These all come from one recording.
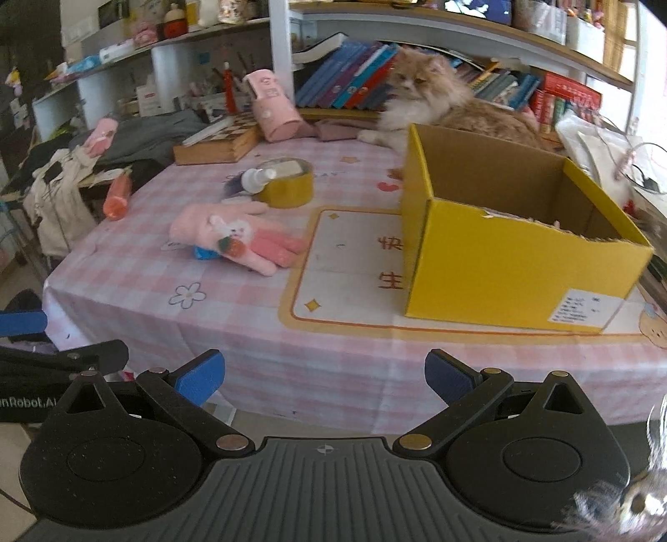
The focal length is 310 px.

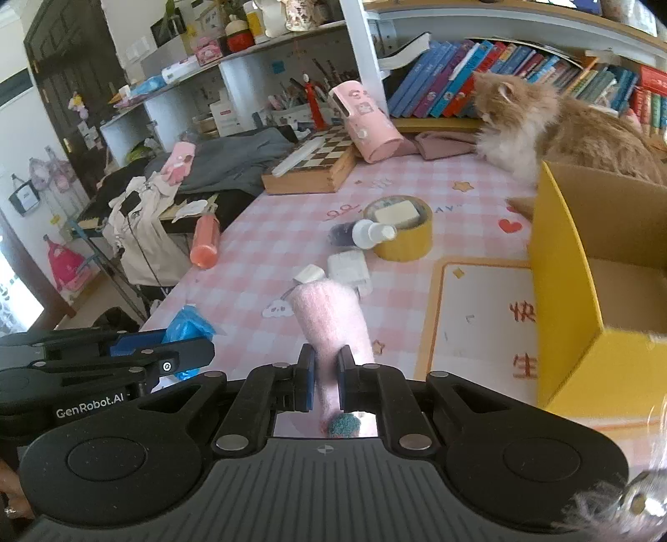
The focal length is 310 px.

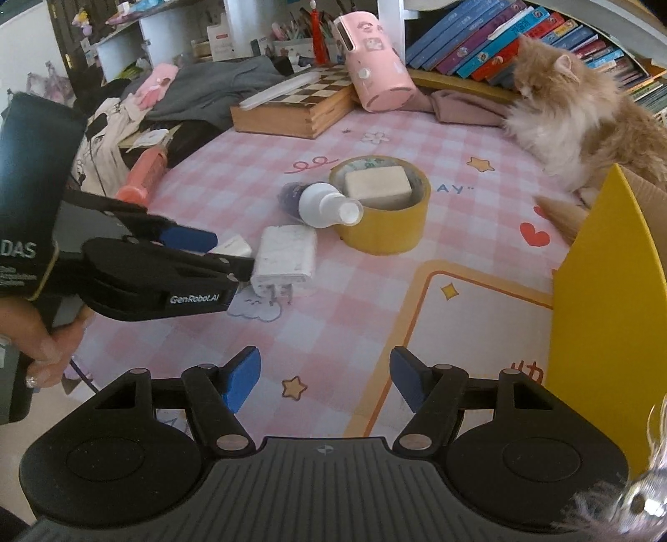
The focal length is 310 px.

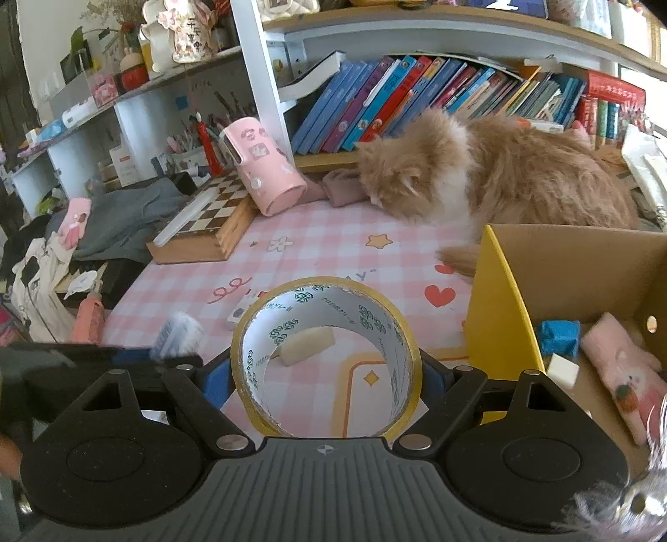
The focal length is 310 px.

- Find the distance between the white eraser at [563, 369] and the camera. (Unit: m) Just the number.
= 0.184
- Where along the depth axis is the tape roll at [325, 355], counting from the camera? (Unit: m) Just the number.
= 0.284
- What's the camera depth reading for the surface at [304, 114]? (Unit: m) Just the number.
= 0.582
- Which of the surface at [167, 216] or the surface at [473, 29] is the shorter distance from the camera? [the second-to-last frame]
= surface at [167, 216]
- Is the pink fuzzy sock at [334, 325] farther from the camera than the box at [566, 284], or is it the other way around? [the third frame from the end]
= box
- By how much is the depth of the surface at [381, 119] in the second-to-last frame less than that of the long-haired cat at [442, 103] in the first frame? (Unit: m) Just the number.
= 0.089
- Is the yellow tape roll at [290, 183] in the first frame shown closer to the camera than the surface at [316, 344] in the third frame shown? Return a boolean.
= False
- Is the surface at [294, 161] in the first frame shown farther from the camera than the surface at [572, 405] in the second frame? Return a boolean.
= True
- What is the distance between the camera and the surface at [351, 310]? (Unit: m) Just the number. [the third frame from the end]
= 0.141
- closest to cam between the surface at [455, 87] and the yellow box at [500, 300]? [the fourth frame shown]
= yellow box at [500, 300]
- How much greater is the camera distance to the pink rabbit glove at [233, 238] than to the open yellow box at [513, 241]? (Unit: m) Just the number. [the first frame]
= 0.111
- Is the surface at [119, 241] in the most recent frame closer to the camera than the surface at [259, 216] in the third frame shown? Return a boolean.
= False
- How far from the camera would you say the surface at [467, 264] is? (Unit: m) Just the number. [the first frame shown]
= 0.214
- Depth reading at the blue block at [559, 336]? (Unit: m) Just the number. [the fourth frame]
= 0.211
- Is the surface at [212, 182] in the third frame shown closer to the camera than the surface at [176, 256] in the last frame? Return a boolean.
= True
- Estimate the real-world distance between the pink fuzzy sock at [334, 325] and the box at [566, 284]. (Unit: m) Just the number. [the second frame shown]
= 0.175
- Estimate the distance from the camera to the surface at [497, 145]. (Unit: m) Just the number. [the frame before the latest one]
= 0.353
